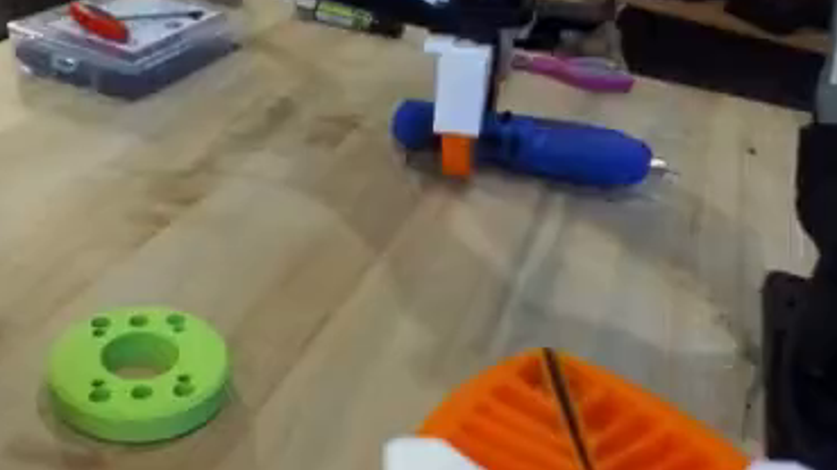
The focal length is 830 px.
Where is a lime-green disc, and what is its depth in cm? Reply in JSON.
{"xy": [141, 357], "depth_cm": 42.7}
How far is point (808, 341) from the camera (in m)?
0.451
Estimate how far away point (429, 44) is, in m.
0.600
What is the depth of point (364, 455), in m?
0.397
